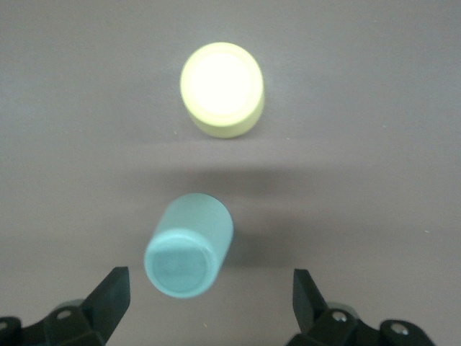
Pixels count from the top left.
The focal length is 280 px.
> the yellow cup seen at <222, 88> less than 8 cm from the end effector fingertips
No
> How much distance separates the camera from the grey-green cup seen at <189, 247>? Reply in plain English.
Roughly 20.3 cm from the viewpoint.
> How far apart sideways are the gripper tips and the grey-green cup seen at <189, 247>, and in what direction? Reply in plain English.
2.0 cm to the left, more or less.
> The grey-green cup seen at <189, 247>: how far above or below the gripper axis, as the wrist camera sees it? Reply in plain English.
Approximately 0.2 cm up.
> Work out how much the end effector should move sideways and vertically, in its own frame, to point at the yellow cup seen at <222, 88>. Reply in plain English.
It's 0.5 cm to the right and 11.4 cm up in the gripper's frame.
